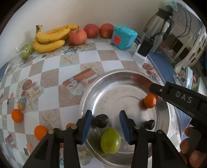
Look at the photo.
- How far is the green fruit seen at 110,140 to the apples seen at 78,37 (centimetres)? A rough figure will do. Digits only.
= 32
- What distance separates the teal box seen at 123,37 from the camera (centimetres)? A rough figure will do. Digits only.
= 24
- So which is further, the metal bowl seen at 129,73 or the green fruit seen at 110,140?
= metal bowl
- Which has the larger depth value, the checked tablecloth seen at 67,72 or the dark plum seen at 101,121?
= checked tablecloth
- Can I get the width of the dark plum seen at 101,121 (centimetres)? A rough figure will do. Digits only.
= 3
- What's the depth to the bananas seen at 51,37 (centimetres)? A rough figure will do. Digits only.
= 20
